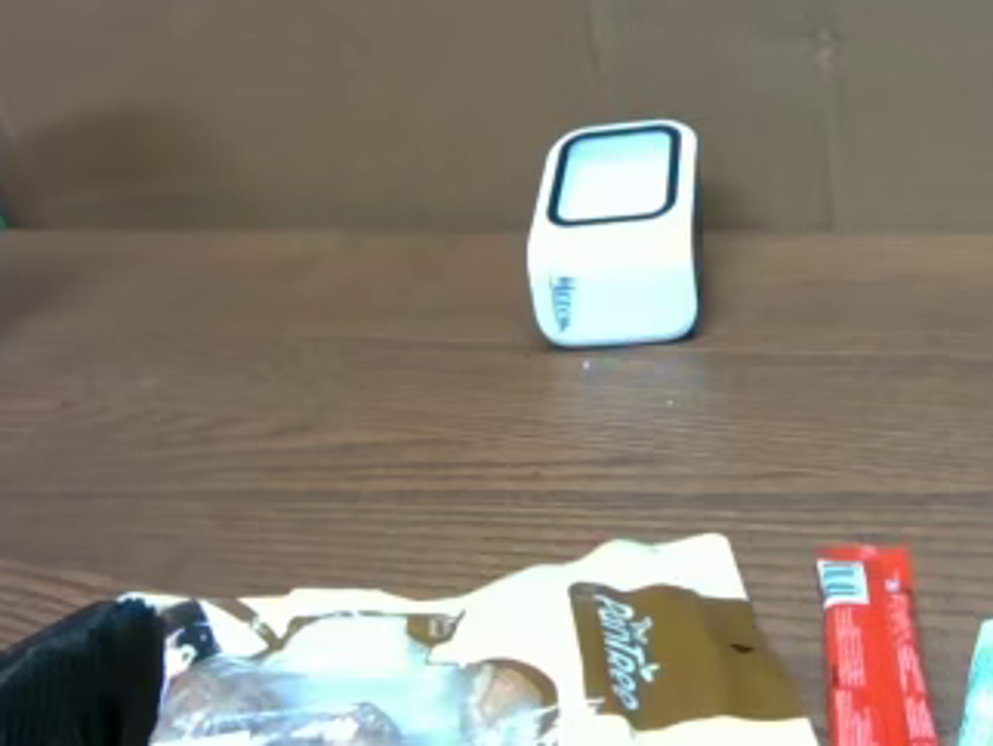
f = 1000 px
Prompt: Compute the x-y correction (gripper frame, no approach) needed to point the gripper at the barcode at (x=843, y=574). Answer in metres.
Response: 0.068 m to the right and 0.163 m down

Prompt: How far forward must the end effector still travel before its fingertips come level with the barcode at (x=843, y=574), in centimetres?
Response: 20.5 cm

